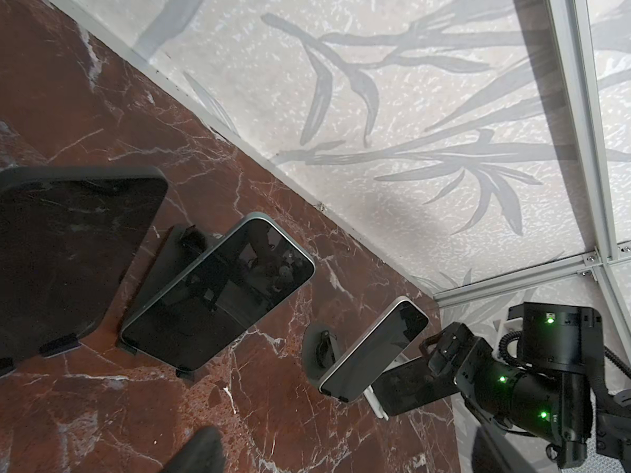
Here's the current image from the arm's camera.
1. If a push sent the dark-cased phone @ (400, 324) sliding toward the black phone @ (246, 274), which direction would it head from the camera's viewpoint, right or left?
left
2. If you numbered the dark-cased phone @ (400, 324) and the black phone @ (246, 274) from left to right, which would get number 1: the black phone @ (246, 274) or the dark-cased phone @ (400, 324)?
the black phone
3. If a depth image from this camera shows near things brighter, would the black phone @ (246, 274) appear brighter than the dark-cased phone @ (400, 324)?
yes
